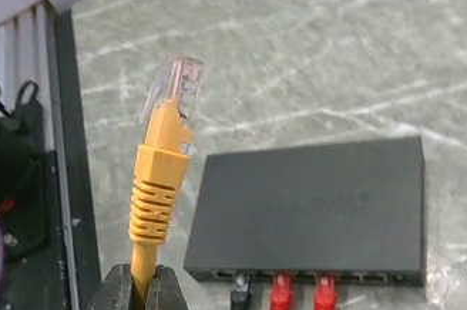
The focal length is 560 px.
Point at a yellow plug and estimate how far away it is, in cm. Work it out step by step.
Pixel: (163, 161)
Endpoints: (134, 178), (180, 186)
Size in pixels = √((180 - 134)² + (186 - 178)²) = 47 px
Physical size ≈ 1.1 cm
Depth = focal length · physical size / size in pixels = 560 · 1.1 / 47 = 13.1 cm
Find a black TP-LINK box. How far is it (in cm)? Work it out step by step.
Pixel: (338, 208)
Endpoints: (195, 211), (423, 211)
Size in pixels = 423 - 195 = 228 px
Physical size ≈ 15.9 cm
Depth = focal length · physical size / size in pixels = 560 · 15.9 / 228 = 39.1 cm
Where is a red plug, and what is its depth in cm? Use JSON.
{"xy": [281, 296], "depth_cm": 37.1}
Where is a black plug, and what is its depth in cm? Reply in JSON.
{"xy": [242, 293], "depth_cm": 38.6}
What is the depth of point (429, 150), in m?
0.394
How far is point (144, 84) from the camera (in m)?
0.571
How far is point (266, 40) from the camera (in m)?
0.524
